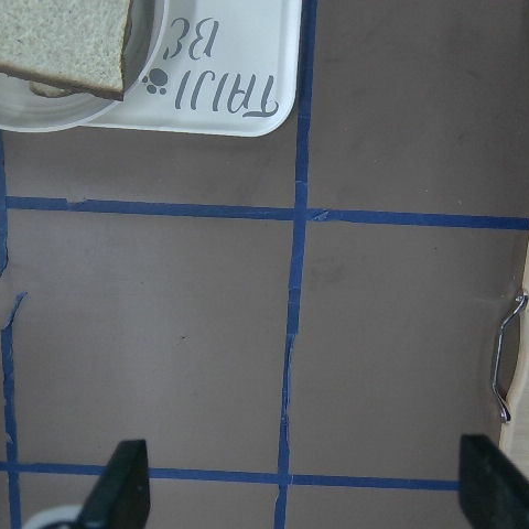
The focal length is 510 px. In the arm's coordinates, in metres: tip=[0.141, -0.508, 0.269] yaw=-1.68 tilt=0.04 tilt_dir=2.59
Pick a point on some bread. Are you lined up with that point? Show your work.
Bread: at (55, 43)
Where the gripper would land: (283, 293)
Error right in the image ≈ -0.142 m
Error up in the image ≈ 0.178 m
Image right, in the arm's axes = (cos(yaw), sin(yaw)) = (cos(-1.68), sin(-1.68)) = (-0.109, -0.994)
Image up, in the arm's axes = (-sin(yaw), cos(yaw)) = (0.994, -0.109)
Move = error right · image right + error up · image up = -0.142 · (-0.109, -0.994) + 0.178 · (0.994, -0.109) = (0.192, 0.122) m
Goal = tip + move = (0.141, -0.508) + (0.192, 0.122) = (0.333, -0.386) m
Distance to move = √(0.192² + 0.122²) = 0.227 m
Lined up (within 0.02 m)? 0.227 ≥ 0.02, so no
